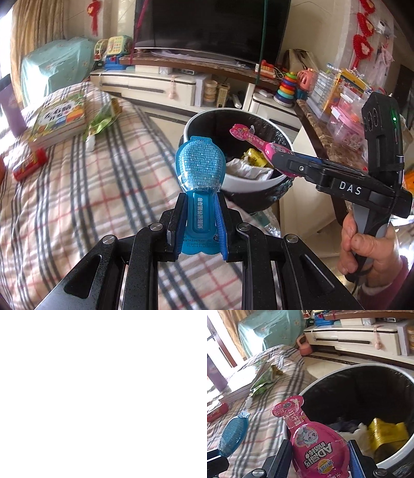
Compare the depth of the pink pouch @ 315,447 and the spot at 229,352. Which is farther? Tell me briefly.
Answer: That's the spot at 229,352.
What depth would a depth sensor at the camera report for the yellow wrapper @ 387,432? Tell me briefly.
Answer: That's 187 millimeters.
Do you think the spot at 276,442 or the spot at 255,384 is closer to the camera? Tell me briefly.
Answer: Looks like the spot at 276,442.
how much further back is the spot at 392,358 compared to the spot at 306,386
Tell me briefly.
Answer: by 610 millimeters
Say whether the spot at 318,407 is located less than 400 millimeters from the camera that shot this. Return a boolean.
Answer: True
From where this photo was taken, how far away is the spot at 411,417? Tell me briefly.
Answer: 185 millimeters, roughly.
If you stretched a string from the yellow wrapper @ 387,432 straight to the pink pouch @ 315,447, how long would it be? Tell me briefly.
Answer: 127 millimeters
